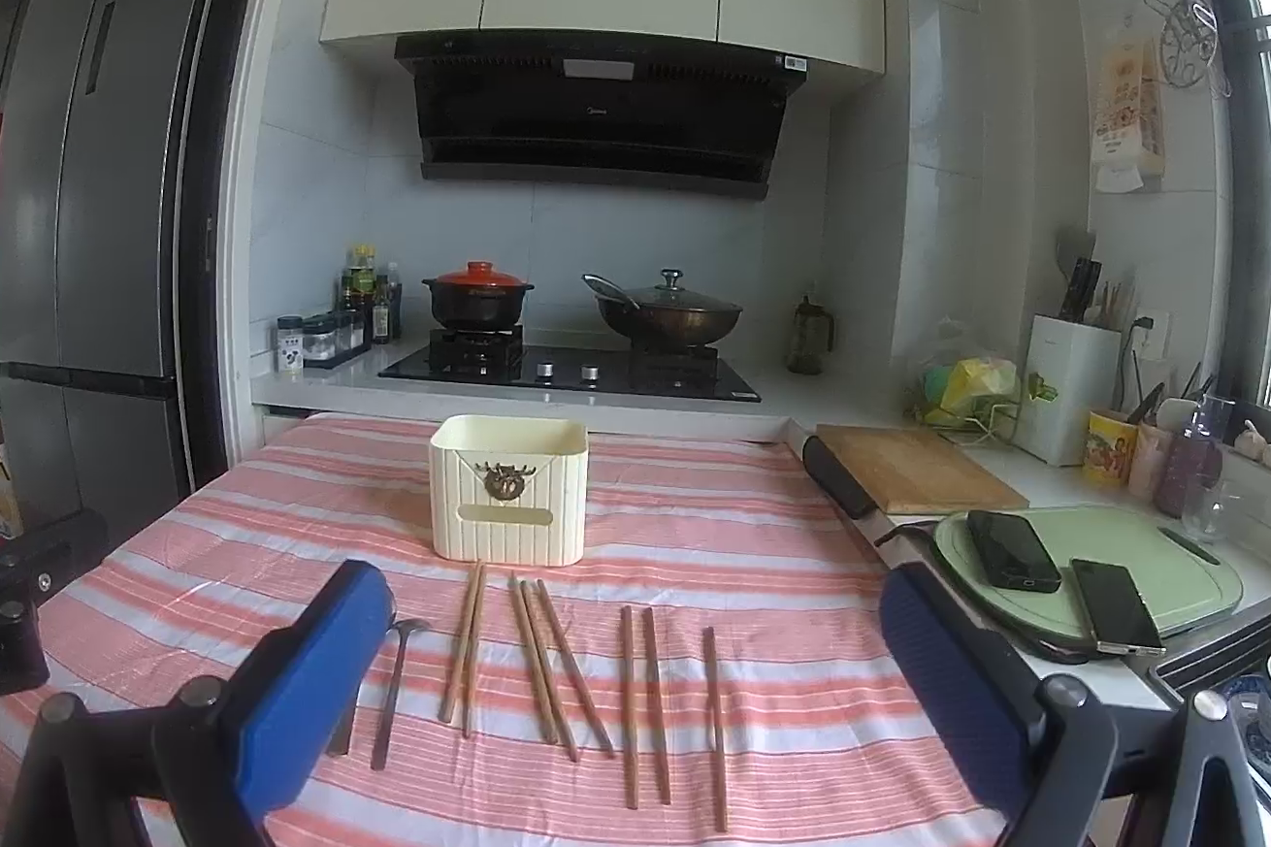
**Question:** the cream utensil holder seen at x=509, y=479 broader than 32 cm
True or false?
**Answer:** false

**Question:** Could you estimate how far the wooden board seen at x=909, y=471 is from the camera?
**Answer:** about 73.6 cm

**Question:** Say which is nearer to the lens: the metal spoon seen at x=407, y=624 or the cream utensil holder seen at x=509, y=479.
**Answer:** the metal spoon

